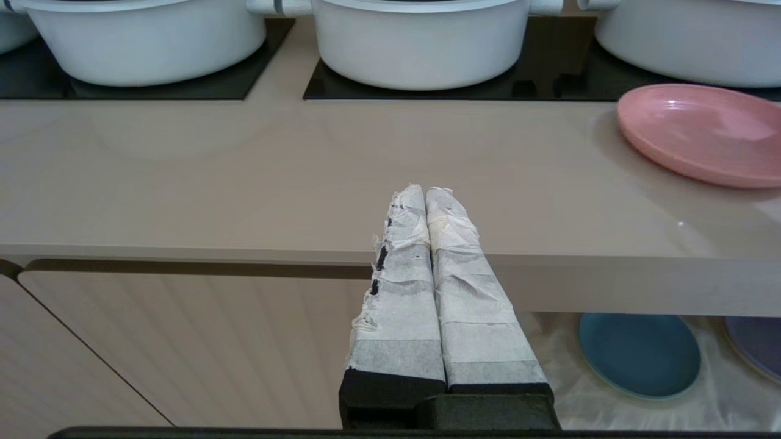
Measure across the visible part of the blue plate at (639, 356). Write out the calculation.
True span ≈ 18.2 cm
Edges: (584, 355), (700, 358)
Span in the image = sqrt((700 - 584)^2 + (358 - 355)^2) = 116 px
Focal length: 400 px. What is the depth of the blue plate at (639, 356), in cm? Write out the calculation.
Distance from the camera = focal length * true span / span in the image = 400 * 18.2 / 116 = 62.8 cm
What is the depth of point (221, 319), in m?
0.364
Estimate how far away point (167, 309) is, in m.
0.352
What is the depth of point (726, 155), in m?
0.411
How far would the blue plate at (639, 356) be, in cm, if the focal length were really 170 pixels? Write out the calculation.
Distance from the camera = focal length * true span / span in the image = 170 * 18.2 / 116 = 26.7 cm
